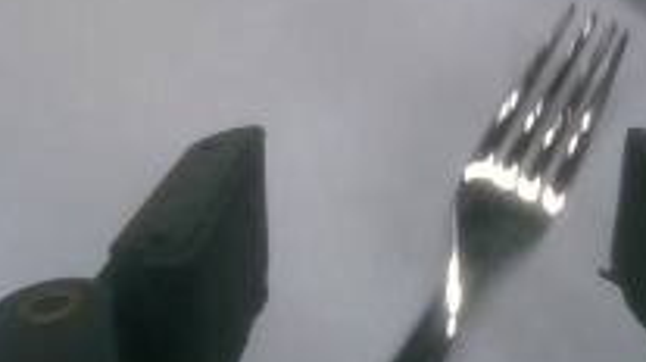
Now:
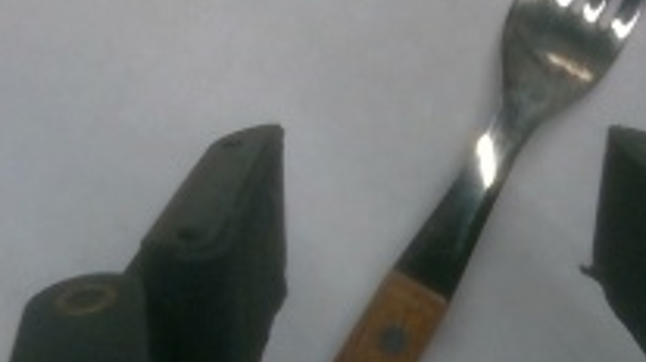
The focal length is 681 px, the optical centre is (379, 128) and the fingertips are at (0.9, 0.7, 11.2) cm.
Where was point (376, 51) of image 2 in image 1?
[349, 212]
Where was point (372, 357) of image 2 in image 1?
out of view
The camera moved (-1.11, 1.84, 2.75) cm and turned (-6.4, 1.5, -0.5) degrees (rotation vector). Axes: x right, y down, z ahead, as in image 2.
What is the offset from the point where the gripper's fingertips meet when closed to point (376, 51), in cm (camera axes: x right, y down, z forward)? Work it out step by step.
Same point in image 1: (349, 212)
Lens distortion: small
Without the rotation = (349, 212) rotated by (6.4, -1.5, 0.5) degrees = (331, 135)
Shift in y = 135 - 51 = 84 px
Pixels from centre = 135 - 128 = 7 px
Depth = (focal length * move down - pixels from centre * move ahead) / shift = (681 * 1.84 - 7 * 2.75) / 84 = (1253.04 - 19.25) / 84 = 1233.79 / 84 = 14.7 cm
Right of the camera = (x - centre x) * depth / focal length = (376 - 379) * 14.7 / 681 = -0.1 cm
Down from the camera = (y - centre y) * depth / focal length = (51 - 128) * 14.7 / 681 = -1.7 cm
From the fingertips = (right, down, depth) - fingertips = (-0.1, -1.7, 14.7) - (0.9, 0.7, 11.2) = (-1.0, -2.4, 3.5) cm
If I closed now, would that point be between the fingertips? no
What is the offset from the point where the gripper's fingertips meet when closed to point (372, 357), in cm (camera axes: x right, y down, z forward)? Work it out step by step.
Same point in image 1: out of view, so can't triangulate
Estimated depth ~ 12.7 cm
Right of the camera = (x - centre x) * depth / focal length = (372 - 379) * 12.7 / 681 = -0.1 cm
Down from the camera = (y - centre y) * depth / focal length = (357 - 128) * 12.7 / 681 = 4.3 cm
From the fingertips = (right, down, depth) - fingertips = (-0.1, 4.3, 12.7) - (0.9, 0.7, 11.2) = (-1.0, 3.6, 1.5) cm
If I closed now, would that point be between the fingertips? no
